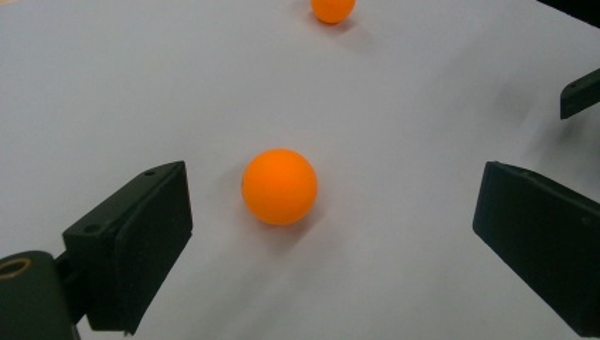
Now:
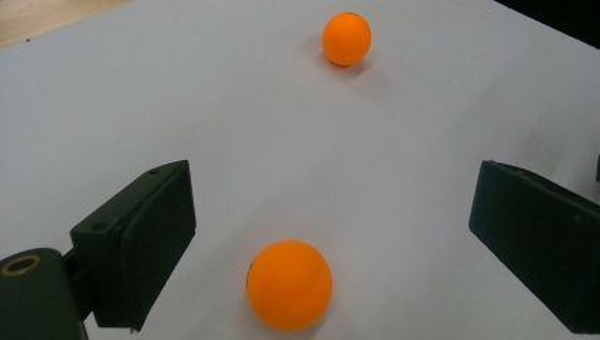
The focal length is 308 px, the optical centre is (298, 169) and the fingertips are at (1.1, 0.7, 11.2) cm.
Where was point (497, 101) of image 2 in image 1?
[473, 56]
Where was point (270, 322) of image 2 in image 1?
[264, 217]
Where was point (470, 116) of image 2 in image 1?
[447, 69]
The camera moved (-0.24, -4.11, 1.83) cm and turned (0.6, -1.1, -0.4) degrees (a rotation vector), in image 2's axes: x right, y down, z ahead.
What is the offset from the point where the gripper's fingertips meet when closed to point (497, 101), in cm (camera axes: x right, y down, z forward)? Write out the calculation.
In image 1: (473, 56)
Lens distortion: small
Without the rotation = (473, 56) rotated by (-0.6, 1.1, 0.4) degrees = (481, 60)
Parallax in y = 60 − 101 = -41 px
Pixels from centre = 60 − 169 = -109 px
Depth = (focal length × move down − pixels from centre × move ahead) / parallax = (308 × (-4.11) − (-109) × 1.83) / (-41) = (-1265.88 − (-199.47)) / (-41) = -1066.41 / (-41) = 26.0 cm
Right of the camera ≈ 17.0 cm
Down from the camera ≈ -5.8 cm
Offset = (right, down, depth) − fingertips = (17.0, -5.8, 26.0) − (1.1, 0.7, 11.2) = (15.9, -6.5, 14.8) cm
Between the fingers? no
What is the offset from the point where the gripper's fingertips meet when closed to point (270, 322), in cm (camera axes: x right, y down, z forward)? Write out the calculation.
In image 1: (264, 217)
Lens distortion: small
Without the rotation = (264, 217) rotated by (-0.6, 1.1, 0.4) degrees = (270, 220)
Parallax in y = 220 − 322 = -102 px
Pixels from centre = 220 − 169 = 51 px
Depth = (focal length × move down − pixels from centre × move ahead) / parallax = (308 × (-4.11) − 51 × 1.83) / (-102) = (-1265.88 − 93.33) / (-102) = -1359.21 / (-102) = 13.3 cm
Right of the camera = (x − centre x) × depth / focal length = (270 − 298) × 13.3 / 308 = -1.2 cm
Down from the camera = (y − centre y) × depth / focal length = (322 − 169) × 13.3 / 308 = 6.6 cm
Offset = (right, down, depth) − fingertips = (-1.2, 6.6, 13.3) − (1.1, 0.7, 11.2) = (-2.3, 5.9, 2.1) cm
Between the fingers? no
